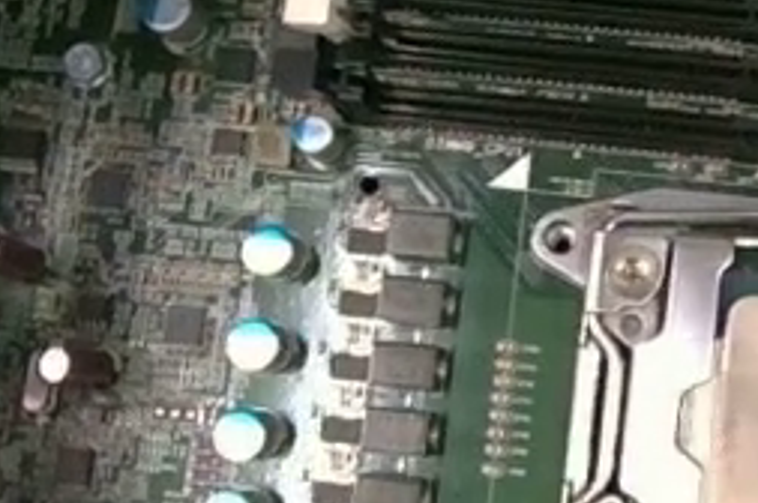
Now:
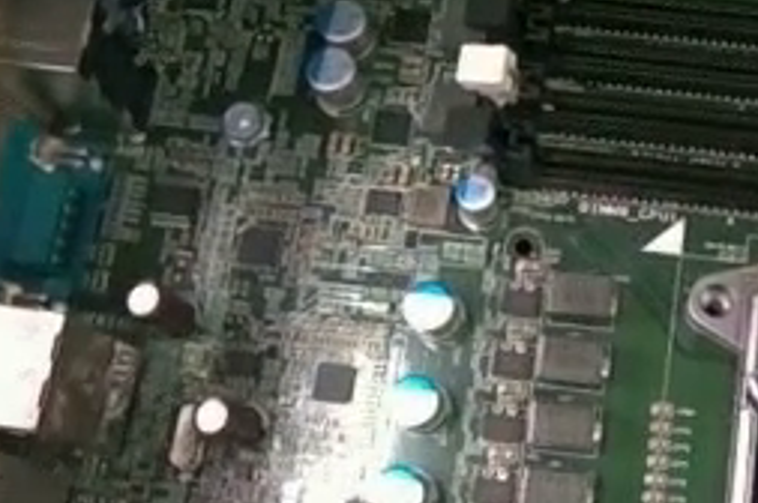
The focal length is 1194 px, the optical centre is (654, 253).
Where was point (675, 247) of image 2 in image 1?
[521, 182]
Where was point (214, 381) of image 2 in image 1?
[66, 325]
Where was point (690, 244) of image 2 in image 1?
[536, 179]
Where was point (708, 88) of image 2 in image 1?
[554, 17]
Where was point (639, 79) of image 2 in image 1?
[484, 9]
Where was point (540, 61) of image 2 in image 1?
out of view
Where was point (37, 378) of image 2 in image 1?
out of view
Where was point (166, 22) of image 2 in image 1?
out of view
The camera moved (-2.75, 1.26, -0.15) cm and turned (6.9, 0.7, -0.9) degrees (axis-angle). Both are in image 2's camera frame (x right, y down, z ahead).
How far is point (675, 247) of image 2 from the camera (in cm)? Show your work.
In image 1: (521, 182)
Lens distortion: small
Without the rotation = (521, 182) rotated by (-6.9, -0.7, 0.9) degrees = (506, 324)
Shift in x = 506 - 675 = -169 px
Pixels from centre = 506 - 654 = -148 px
Depth = (focal length * move right - pixels from centre * move ahead) / shift = (1194 * (-2.75) - (-148) * (-0.15)) / (-169) = (-3283.5 - 22.2) / (-169) = -3305.7 / (-169) = 19.6 cm
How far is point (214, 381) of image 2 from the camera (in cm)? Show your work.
In image 1: (66, 325)
Lens distortion: small
Without the rotation = (66, 325) rotated by (-6.9, -0.7, 0.9) degrees = (37, 462)
Shift in x = 37 - 214 = -177 px
Pixels from centre = 37 - 654 = -617 px
Depth = (focal length * move right - pixels from centre * move ahead) / shift = (1194 * (-2.75) - (-617) * (-0.15)) / (-177) = (-3283.5 - 92.55) / (-177) = -3376.05 / (-177) = 19.1 cm
